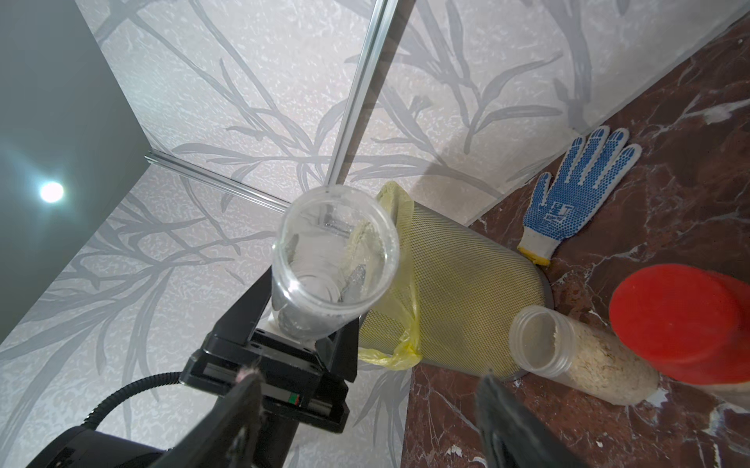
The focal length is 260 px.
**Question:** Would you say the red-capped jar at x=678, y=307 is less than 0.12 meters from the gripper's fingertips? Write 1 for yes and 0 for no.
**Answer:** 0

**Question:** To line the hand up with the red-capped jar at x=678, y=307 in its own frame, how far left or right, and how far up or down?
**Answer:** right by 0.204 meters / down by 0.029 meters

